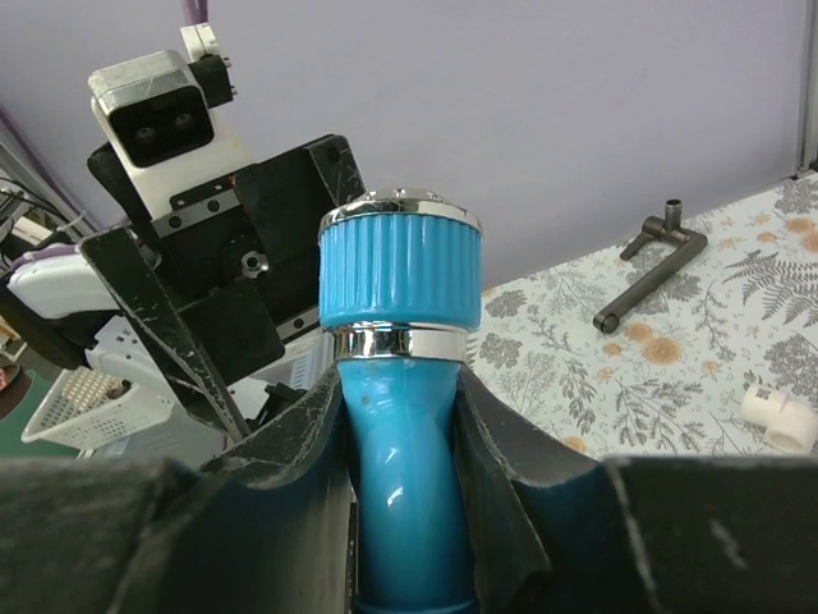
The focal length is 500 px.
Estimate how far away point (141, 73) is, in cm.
21.2
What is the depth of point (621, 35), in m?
0.620
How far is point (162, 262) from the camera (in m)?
0.258
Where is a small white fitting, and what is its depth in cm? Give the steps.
Position in the image: (790, 422)
Opposite edges: (767, 441), (791, 397)
Span in the image = √((791 − 767)² + (441 − 397)²) = 50 px
True span ≈ 4.4 cm
Depth = focal length × true span ÷ span in the image = 500 × 4.4 ÷ 50 = 44.0 cm
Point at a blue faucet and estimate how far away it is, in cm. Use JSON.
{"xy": [399, 303], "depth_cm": 10.8}
